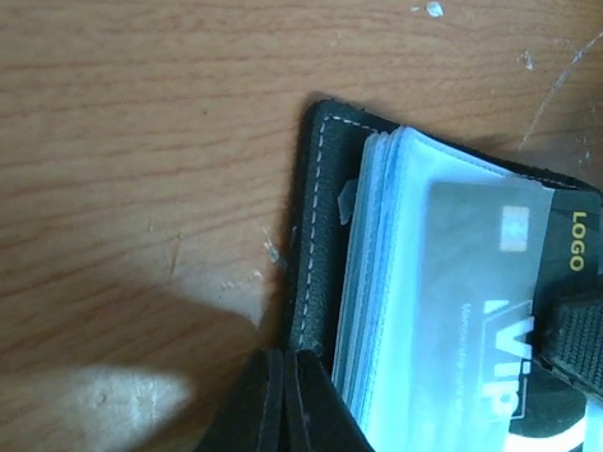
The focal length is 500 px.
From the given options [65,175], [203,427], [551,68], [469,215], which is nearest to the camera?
[65,175]

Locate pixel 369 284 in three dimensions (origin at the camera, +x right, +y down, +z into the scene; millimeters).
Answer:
(13, 12, 102)

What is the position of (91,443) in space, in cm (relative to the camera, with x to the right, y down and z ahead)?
(-3.3, 3.4, 7.8)

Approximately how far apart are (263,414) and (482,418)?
2.96 inches

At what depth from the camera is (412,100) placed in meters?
0.119

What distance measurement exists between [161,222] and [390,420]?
0.216 ft

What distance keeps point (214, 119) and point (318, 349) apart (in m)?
0.050

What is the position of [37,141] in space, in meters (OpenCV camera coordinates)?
(-0.037, -0.012, 0.067)

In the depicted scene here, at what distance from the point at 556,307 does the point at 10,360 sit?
0.120 metres

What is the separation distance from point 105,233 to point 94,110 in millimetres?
19

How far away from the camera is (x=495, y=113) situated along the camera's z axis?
0.144m

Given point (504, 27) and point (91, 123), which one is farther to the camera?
point (504, 27)

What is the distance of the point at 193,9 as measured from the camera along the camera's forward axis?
0.080m

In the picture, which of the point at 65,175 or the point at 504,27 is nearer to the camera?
the point at 65,175

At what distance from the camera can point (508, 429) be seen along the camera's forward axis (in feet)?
0.427

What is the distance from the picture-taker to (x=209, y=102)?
0.084 meters

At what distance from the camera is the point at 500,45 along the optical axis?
0.466 ft

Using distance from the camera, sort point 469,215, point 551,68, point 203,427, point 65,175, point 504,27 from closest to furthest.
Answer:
point 65,175 → point 203,427 → point 469,215 → point 504,27 → point 551,68

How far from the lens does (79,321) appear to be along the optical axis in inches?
2.92

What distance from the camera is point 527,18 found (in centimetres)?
15.0

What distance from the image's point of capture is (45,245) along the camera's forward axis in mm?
70

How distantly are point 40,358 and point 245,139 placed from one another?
1.90 inches
